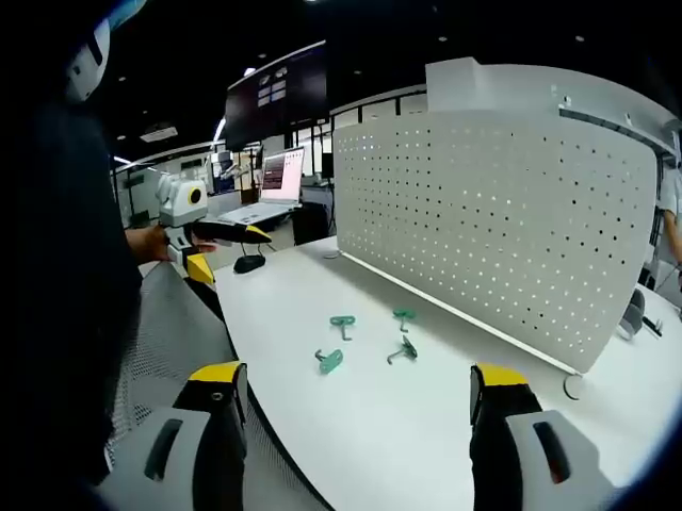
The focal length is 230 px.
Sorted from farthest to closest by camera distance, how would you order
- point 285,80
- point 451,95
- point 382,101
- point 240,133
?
point 382,101 → point 451,95 → point 240,133 → point 285,80

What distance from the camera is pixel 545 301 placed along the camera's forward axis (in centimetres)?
24.9

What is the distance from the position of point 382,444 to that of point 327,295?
33.4 centimetres

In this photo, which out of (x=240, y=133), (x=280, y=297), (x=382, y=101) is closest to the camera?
(x=280, y=297)

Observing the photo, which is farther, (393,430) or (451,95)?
(451,95)

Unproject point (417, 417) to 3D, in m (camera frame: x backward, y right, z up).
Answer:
(-0.219, 0.076, -0.190)

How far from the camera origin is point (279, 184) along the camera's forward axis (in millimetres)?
910

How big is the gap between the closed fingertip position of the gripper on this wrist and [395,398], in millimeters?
177

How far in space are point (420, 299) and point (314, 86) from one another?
736mm

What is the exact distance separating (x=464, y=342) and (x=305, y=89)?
0.858 meters

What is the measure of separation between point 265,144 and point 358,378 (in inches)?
190.88

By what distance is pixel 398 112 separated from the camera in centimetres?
351.9

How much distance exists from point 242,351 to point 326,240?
1.800 feet

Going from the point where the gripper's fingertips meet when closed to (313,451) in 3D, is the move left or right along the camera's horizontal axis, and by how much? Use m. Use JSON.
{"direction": "left", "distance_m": 0.056}

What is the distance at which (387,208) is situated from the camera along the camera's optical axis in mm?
480

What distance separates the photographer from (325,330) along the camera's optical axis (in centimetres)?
37.9

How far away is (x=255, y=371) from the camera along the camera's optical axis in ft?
0.943

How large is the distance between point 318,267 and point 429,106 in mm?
2925

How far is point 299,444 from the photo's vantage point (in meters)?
0.188

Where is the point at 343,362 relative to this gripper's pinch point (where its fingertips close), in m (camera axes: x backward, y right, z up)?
(-0.185, -0.027, -0.095)

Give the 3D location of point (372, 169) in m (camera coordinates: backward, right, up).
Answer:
(-0.484, 0.042, 0.210)

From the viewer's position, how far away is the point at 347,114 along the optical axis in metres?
4.282

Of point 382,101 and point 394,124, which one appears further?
point 382,101

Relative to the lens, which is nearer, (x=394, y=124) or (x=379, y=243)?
(x=394, y=124)

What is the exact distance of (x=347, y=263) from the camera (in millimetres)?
630

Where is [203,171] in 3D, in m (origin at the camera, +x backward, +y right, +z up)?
(-4.571, -3.946, 2.352)

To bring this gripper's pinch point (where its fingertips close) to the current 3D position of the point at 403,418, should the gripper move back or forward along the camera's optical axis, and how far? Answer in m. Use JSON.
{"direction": "forward", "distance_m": 0.091}
